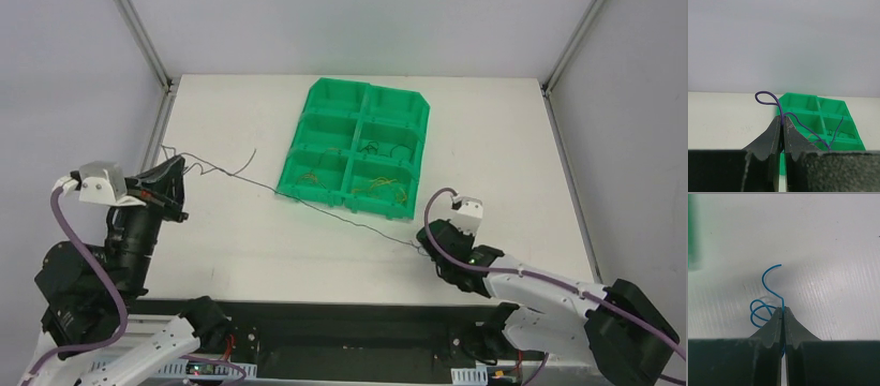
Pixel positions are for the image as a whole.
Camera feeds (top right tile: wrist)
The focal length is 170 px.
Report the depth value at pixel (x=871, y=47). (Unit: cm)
82
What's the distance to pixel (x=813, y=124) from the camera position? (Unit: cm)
71
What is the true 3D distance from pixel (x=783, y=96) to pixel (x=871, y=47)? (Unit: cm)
48
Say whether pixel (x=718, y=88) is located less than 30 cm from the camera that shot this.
no
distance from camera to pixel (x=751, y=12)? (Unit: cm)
63
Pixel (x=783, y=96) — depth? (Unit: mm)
779
